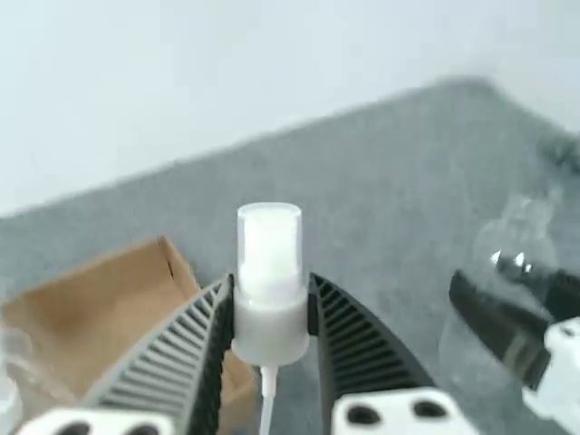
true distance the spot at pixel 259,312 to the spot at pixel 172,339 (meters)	0.027
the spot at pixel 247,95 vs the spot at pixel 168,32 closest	spot at pixel 168,32
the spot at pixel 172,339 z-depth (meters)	0.096
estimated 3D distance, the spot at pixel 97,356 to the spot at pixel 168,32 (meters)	0.333
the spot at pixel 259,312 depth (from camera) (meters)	0.115
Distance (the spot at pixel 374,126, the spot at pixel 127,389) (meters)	0.527
